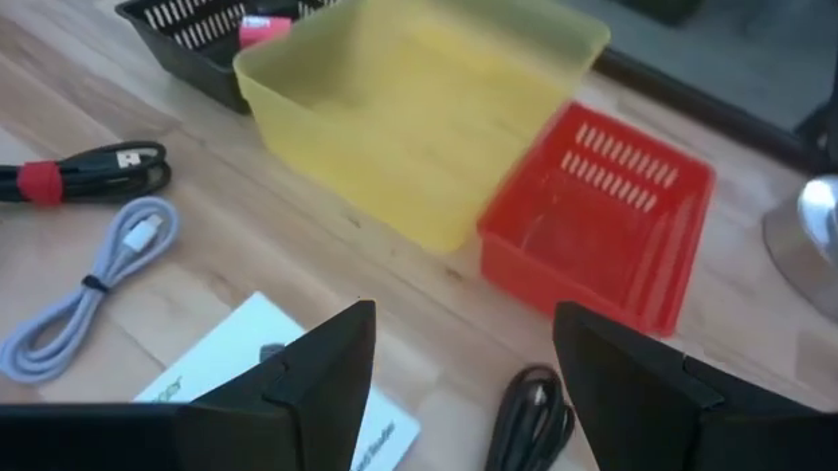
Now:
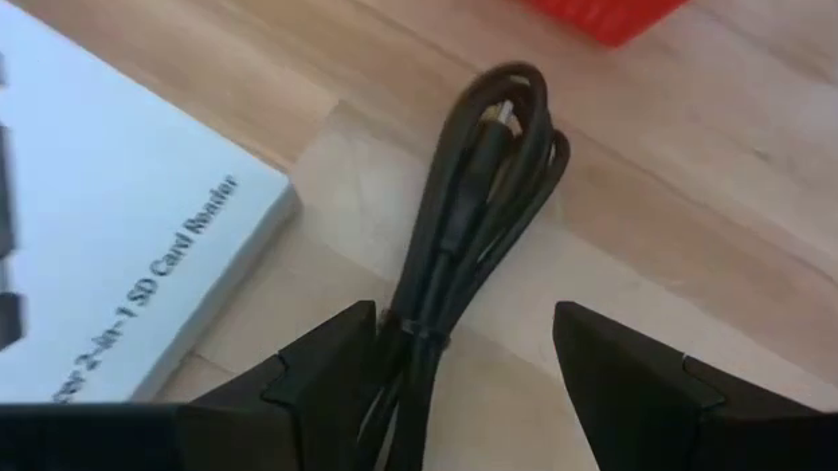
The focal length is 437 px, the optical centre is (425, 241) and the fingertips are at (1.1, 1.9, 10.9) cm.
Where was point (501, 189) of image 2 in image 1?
[542, 432]
